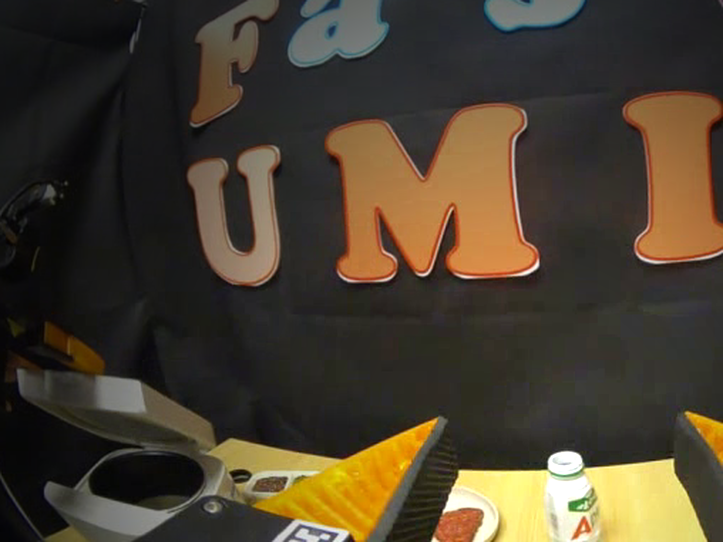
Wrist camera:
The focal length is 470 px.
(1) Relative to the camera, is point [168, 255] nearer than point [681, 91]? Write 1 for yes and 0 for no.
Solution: 0
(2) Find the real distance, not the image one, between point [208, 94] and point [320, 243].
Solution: 49.2 cm
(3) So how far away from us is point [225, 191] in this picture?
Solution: 93.7 cm
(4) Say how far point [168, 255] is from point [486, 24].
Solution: 82.2 cm
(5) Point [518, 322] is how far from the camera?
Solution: 69.2 cm
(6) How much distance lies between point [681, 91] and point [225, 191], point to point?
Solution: 89.0 cm
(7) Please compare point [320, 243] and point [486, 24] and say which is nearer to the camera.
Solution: Point [486, 24]
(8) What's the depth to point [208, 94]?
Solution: 94.0 cm
